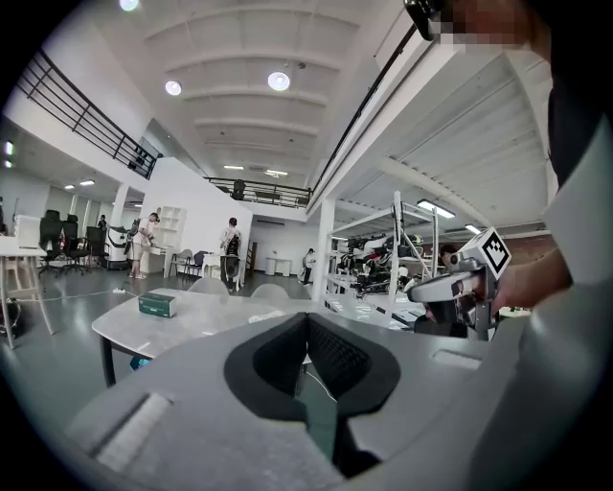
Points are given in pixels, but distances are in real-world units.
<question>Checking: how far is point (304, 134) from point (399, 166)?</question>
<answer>About 5.27 m.</answer>
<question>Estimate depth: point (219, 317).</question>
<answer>About 0.62 m.</answer>
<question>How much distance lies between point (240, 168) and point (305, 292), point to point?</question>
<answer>About 8.09 m.</answer>
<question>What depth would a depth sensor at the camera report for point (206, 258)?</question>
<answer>About 3.32 m.</answer>
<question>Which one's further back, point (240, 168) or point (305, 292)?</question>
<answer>Point (240, 168).</answer>
